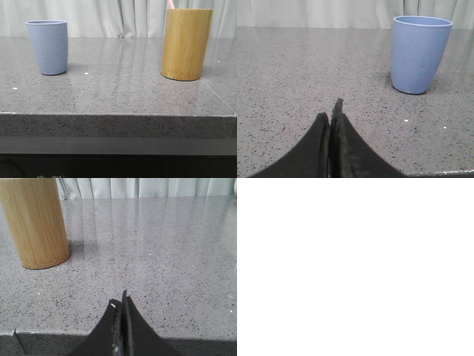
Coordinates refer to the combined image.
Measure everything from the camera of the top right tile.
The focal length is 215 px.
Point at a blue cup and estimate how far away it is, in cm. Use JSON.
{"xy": [419, 53], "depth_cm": 29.2}
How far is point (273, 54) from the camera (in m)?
0.49
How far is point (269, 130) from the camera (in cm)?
24.5
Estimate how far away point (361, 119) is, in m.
0.27
